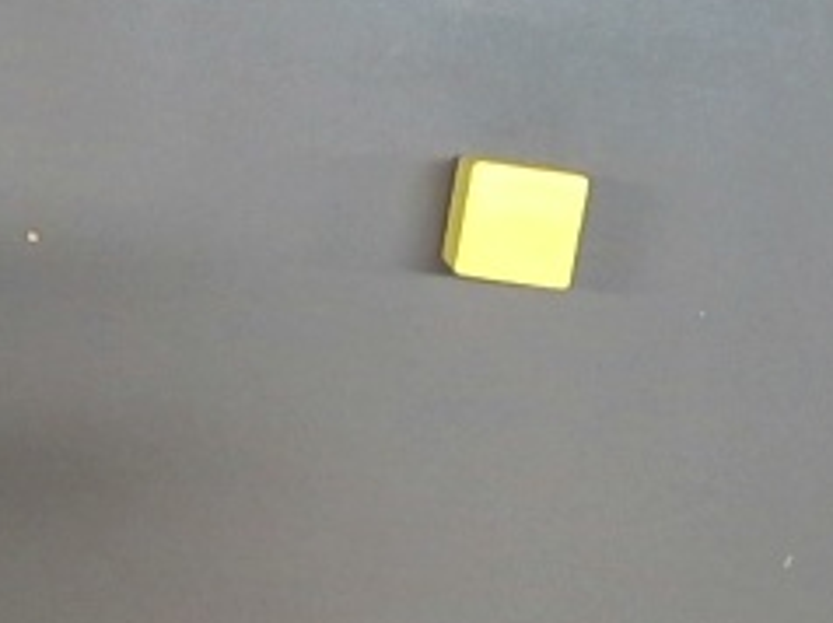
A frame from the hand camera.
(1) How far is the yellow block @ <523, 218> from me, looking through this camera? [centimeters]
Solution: approx. 57.8 centimeters
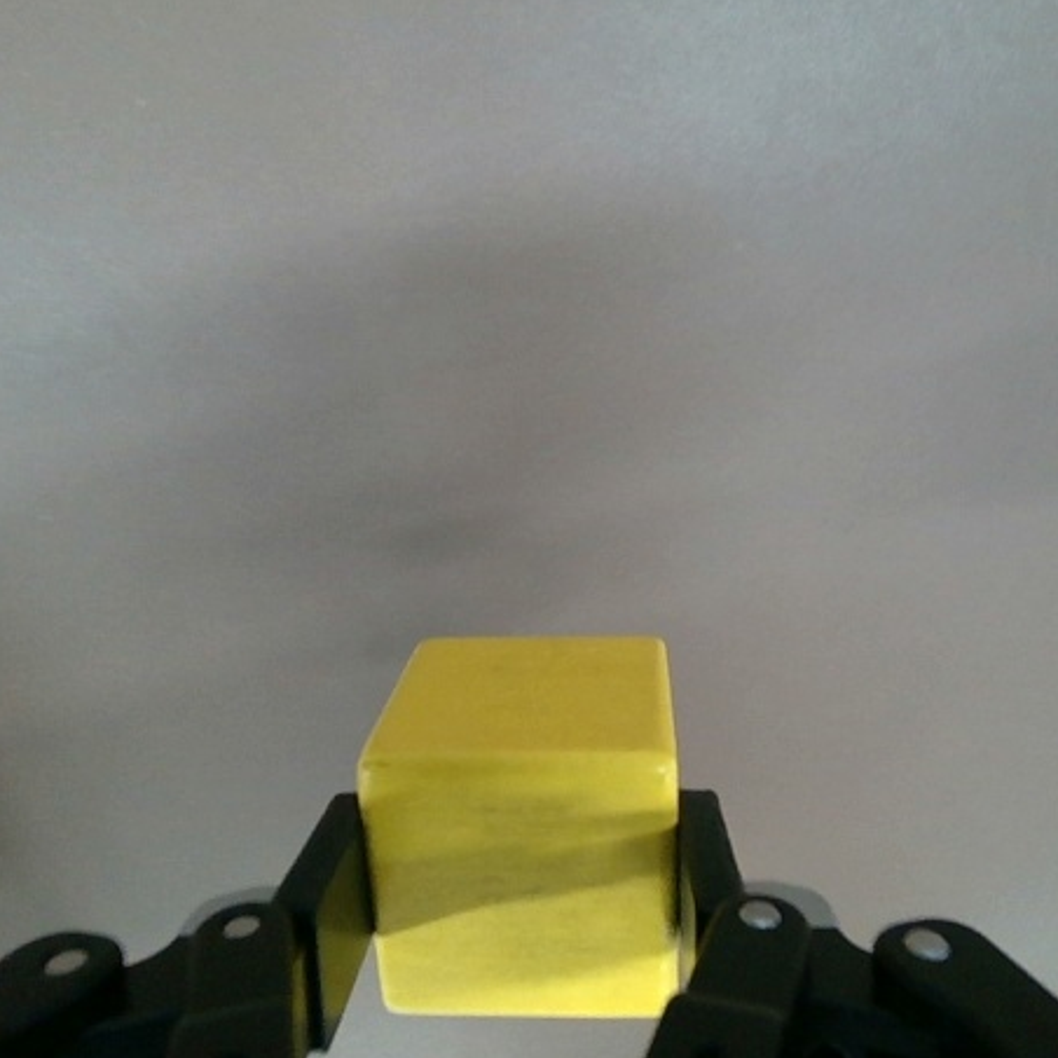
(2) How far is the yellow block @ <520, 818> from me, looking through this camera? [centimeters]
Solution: approx. 14.2 centimeters
